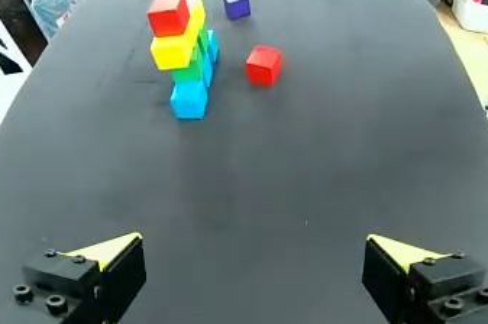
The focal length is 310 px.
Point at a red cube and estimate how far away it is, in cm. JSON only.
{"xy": [265, 60], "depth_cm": 32.7}
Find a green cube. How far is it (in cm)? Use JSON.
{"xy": [188, 74], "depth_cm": 30.8}
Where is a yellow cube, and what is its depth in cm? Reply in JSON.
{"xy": [170, 49], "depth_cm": 26.9}
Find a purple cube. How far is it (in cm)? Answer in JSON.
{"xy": [236, 6], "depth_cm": 41.3}
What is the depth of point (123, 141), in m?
0.321
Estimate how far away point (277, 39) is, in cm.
39.2
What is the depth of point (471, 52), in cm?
145.2
